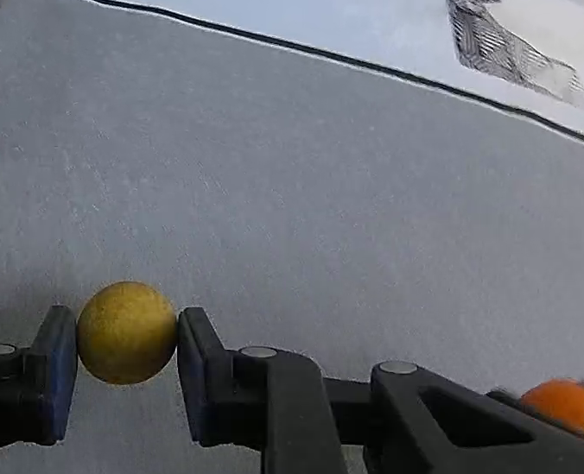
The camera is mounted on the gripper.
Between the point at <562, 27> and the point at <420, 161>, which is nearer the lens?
the point at <420, 161>

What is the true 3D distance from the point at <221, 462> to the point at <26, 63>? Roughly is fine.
19cm

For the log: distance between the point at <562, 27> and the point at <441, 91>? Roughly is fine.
18cm

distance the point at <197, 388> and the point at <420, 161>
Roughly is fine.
24cm

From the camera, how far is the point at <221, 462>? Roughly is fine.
22cm

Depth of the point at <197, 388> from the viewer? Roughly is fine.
11cm

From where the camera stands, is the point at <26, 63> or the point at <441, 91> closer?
the point at <26, 63>

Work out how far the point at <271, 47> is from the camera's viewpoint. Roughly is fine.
34cm

